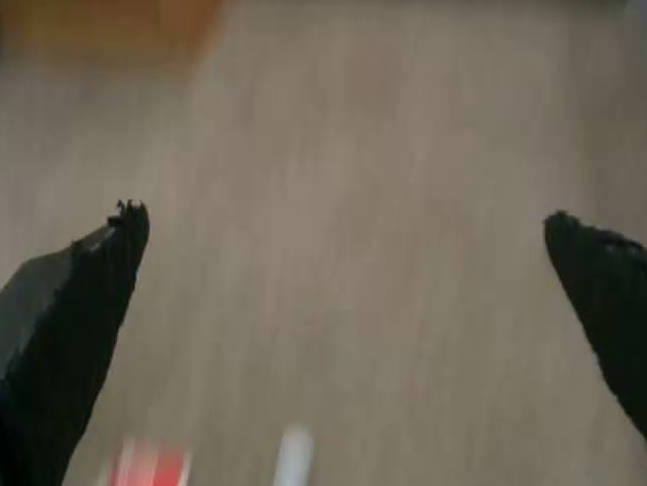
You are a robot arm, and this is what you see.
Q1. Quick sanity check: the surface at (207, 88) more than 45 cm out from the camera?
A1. yes

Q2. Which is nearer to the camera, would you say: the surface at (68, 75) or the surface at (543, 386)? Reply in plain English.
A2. The surface at (543, 386) is nearer the lens.

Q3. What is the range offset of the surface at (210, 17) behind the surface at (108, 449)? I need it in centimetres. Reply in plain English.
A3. Roughly 48.2 cm farther from the camera.

